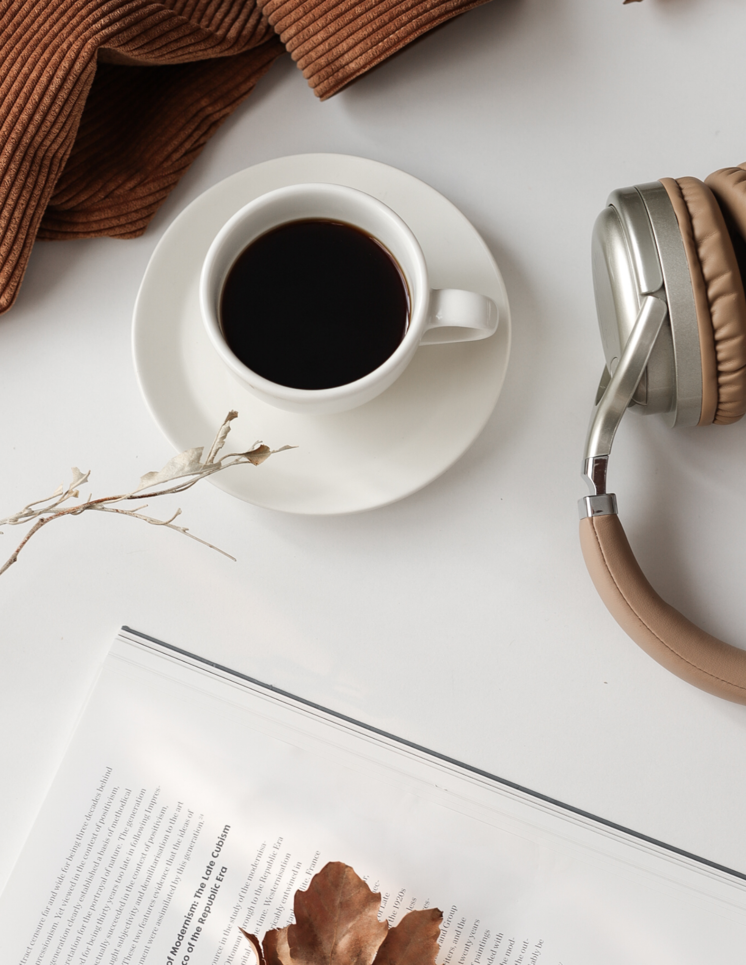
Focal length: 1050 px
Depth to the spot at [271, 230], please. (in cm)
About 39.5 centimetres.
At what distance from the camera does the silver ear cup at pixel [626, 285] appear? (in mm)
Roughly 376 millimetres.
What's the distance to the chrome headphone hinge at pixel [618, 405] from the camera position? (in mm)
382 millimetres from the camera.
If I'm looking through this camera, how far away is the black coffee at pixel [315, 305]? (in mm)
397 millimetres, roughly.
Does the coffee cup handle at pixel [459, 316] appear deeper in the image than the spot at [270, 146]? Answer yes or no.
no
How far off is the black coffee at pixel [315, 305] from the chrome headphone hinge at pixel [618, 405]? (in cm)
Approximately 11.9 centimetres.
